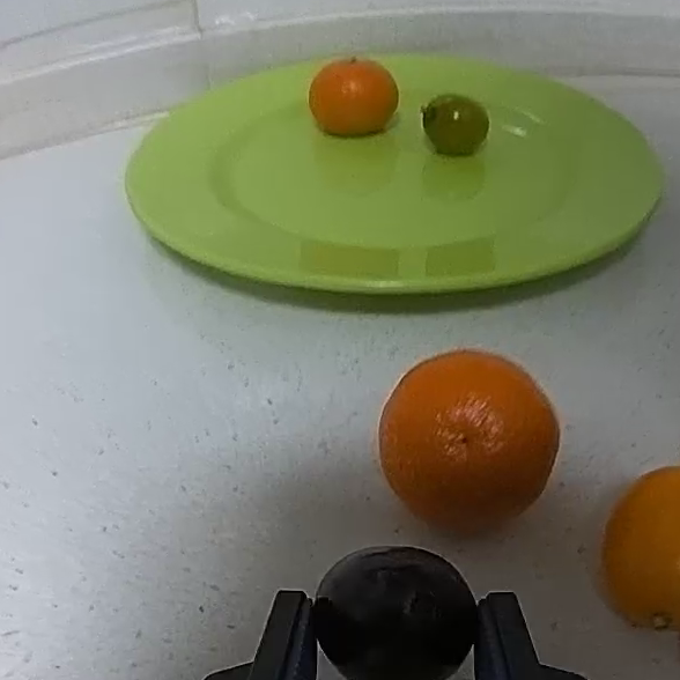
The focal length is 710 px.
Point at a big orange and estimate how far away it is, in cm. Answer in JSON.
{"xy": [470, 437], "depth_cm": 14.7}
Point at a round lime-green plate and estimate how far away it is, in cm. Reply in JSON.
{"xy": [276, 227], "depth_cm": 25.0}
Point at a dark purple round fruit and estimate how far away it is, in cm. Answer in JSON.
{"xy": [394, 620], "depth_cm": 11.0}
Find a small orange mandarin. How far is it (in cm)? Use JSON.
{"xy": [354, 96], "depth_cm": 29.2}
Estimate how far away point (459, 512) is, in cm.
15.2
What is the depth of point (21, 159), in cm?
32.9
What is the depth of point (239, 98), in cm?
31.4
